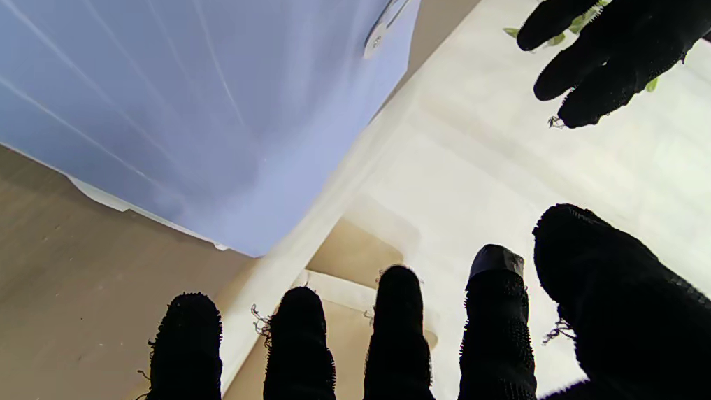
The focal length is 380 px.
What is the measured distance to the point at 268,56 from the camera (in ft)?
0.611

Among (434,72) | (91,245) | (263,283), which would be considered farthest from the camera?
(434,72)

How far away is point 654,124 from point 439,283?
0.561 meters

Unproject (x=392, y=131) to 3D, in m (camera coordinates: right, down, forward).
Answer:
(0.064, -0.115, 0.639)

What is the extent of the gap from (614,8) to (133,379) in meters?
0.510

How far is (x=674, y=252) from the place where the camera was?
610 millimetres

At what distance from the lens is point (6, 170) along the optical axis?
0.418 ft

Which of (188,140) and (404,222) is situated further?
(404,222)

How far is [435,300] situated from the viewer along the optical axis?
0.549 m

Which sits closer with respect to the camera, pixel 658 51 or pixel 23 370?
pixel 658 51

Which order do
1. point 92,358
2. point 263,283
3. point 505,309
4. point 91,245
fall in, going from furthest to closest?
point 263,283 → point 92,358 → point 91,245 → point 505,309

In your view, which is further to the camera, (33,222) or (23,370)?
(23,370)

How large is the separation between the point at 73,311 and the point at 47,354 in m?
0.034

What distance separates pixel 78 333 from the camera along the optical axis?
0.244 metres

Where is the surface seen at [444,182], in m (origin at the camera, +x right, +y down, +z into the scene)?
(0.146, -0.029, 0.616)

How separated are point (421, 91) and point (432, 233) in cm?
26.2

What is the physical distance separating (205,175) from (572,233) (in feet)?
0.599

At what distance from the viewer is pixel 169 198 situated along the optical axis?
0.634ft

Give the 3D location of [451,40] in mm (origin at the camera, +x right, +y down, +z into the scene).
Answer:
(185, -307, 720)

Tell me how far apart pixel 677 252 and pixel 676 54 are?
2.041ft

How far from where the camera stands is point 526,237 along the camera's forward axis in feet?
1.945

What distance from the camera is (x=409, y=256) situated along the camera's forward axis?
0.569 m

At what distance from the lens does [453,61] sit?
27.73 inches
